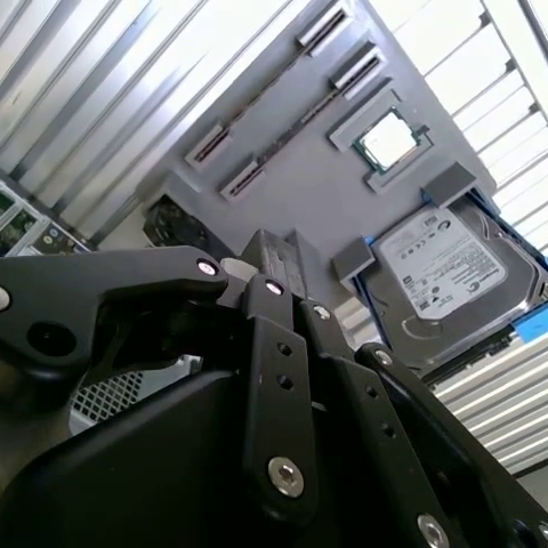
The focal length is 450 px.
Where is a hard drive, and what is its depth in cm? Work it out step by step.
Position in the image: (450, 279)
Endpoints: (382, 330), (511, 238)
Size in the image = sqrt((511 - 382)**2 + (330 - 238)**2) = 158 px
Real size ~ 10.0 cm
Depth = focal length * real size / size in the image = 450 * 10.0 / 158 = 28.5 cm
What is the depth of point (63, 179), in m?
0.36
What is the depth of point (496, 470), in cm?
9.1
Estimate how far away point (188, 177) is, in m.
0.35
